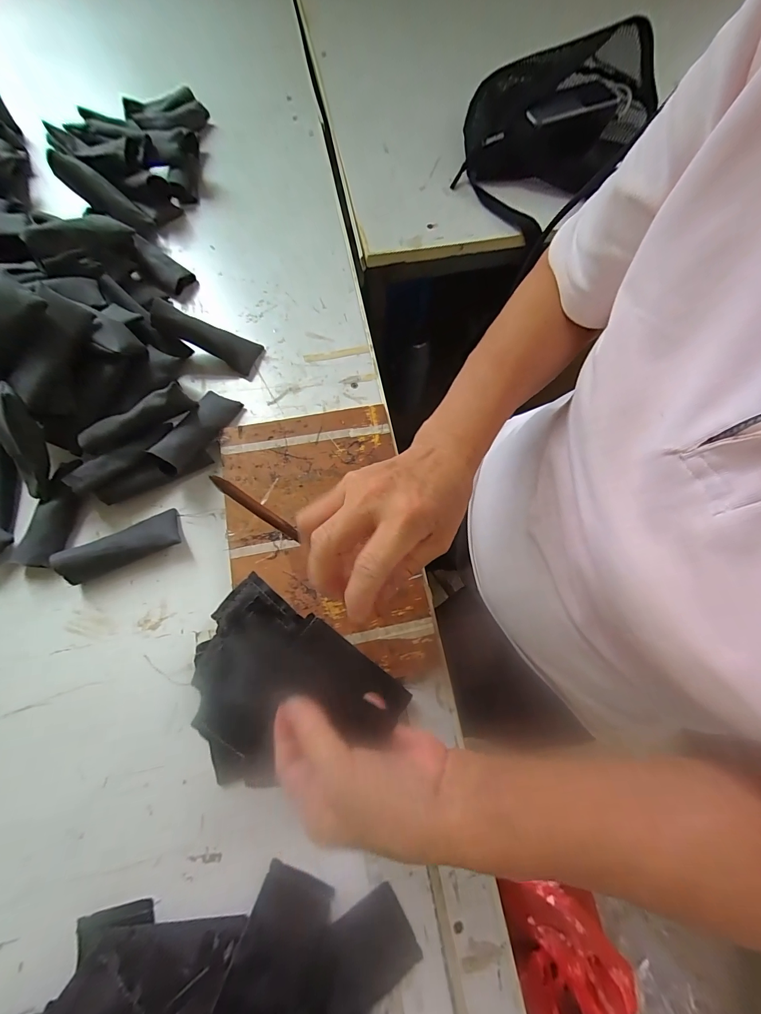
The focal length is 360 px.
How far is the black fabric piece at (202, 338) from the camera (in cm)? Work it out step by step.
Opposite edges: (148, 310), (257, 364)
Actual size ≈ 13.2 cm
Size in pixels = sqrt((257 - 148)^2 + (364 - 310)^2) = 122 px
Distance from the camera = focal length * actual size / size in pixels = 360 * 13.2 / 122 = 39.0 cm
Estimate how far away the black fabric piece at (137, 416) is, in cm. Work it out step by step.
Opposite edges: (80, 449), (186, 394)
Actual size ≈ 11.3 cm
Size in pixels = sqrt((186 - 80)^2 + (449 - 394)^2) = 119 px
Distance from the camera = focal length * actual size / size in pixels = 360 * 11.3 / 119 = 34.2 cm
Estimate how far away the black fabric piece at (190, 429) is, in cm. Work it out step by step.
Opposite edges: (160, 468), (230, 399)
Actual size ≈ 9.8 cm
Size in pixels = sqrt((230 - 160)^2 + (468 - 399)^2) = 98 px
Distance from the camera = focal length * actual size / size in pixels = 360 * 9.8 / 98 = 36.0 cm
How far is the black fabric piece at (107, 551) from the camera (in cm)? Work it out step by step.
Opposite edges: (56, 573), (181, 525)
Actual size ≈ 12.7 cm
Size in pixels = sqrt((181 - 56)^2 + (573 - 525)^2) = 134 px
Distance from the camera = focal length * actual size / size in pixels = 360 * 12.7 / 134 = 34.1 cm
